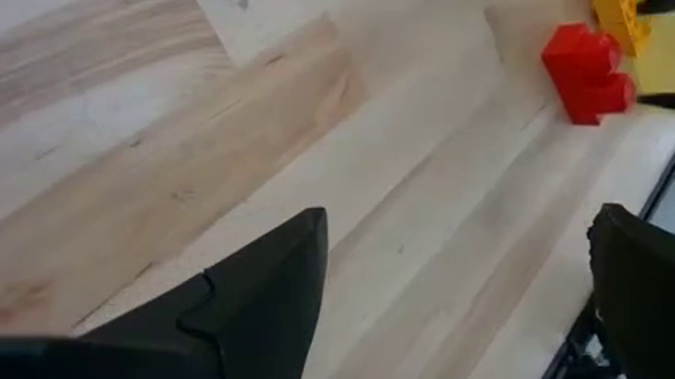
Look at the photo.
- Is the separation between the red block at x=583, y=56 and the tool tip below 600 mm? Yes or no?
- yes
